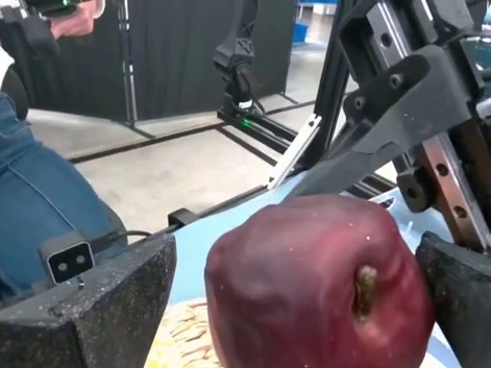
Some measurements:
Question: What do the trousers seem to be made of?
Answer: They seem to be made of blue denim.

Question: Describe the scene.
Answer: A round, dark red fruit-like object with a brown stem spot is close to the camera, between dark gripper fingers. Behind it are robot arm parts, a light blue surface and a pale floor with dark frame bars. A person's leg in blue jeans is at the left, and dark panels stand in the background.

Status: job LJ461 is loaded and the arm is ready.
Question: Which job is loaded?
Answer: The loaded job is LJ461.

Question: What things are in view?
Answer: Red fruit-like object, gripper fingers, robot arms, jeans-clad leg, dark panels, light blue surface.

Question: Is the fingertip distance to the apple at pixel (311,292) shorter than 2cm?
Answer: no

